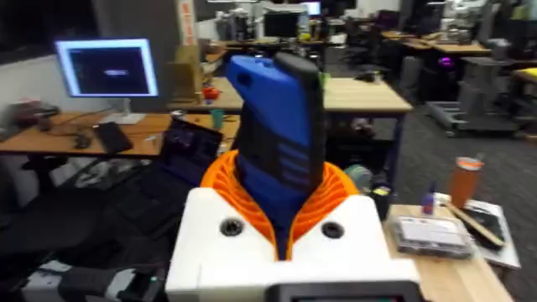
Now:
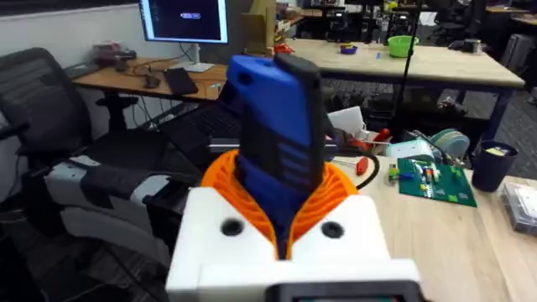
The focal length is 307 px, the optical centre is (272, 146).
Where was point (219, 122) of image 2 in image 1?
[160, 185]
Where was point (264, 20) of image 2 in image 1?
[190, 67]
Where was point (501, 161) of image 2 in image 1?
[385, 198]
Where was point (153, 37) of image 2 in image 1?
[79, 93]
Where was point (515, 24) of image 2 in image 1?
[406, 48]
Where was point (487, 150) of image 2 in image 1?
[375, 191]
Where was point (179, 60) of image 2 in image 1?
[108, 113]
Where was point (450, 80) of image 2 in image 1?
[357, 110]
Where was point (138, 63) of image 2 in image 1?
[63, 120]
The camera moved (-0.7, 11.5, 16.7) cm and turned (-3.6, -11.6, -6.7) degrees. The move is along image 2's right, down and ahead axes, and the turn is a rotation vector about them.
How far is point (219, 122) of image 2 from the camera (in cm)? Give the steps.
In image 1: (160, 185)
Lens distortion: small
With the camera's turn undone = (160, 185) rotated by (3.6, 11.6, 6.7) degrees = (224, 155)
Shift in y = 155 - 122 = 33 px
Pixels from centre = 155 - 146 = 9 px
Depth = (focal length * move down - pixels from centre * move ahead) / shift = (307 * 11.5 - 9 * 16.7) / 33 = (3530.5 - 150.3) / 33 = 3380.2 / 33 = 102.4 cm
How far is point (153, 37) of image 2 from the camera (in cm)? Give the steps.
In image 1: (79, 93)
Lens distortion: small
With the camera's turn undone = (79, 93) rotated by (3.6, 11.6, 6.7) degrees = (162, 62)
Shift in y = 62 - 37 = 25 px
Pixels from centre = 62 - 146 = -84 px
Depth = (focal length * move down - pixels from centre * move ahead) / shift = (307 * 11.5 - (-84) * 16.7) / 25 = (3530.5 - (-1402.8)) / 25 = 4933.3 / 25 = 197.3 cm
